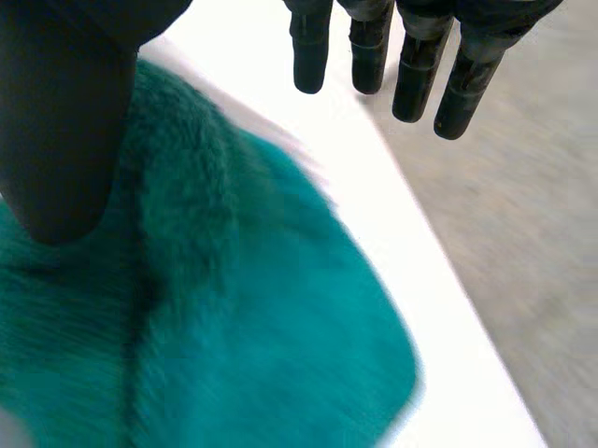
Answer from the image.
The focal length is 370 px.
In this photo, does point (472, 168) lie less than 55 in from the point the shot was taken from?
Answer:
Yes.
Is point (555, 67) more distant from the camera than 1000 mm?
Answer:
No.
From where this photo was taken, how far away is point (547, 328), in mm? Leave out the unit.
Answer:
566
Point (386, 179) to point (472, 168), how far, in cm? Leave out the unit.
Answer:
17.8
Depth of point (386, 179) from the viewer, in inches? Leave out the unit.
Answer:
26.4
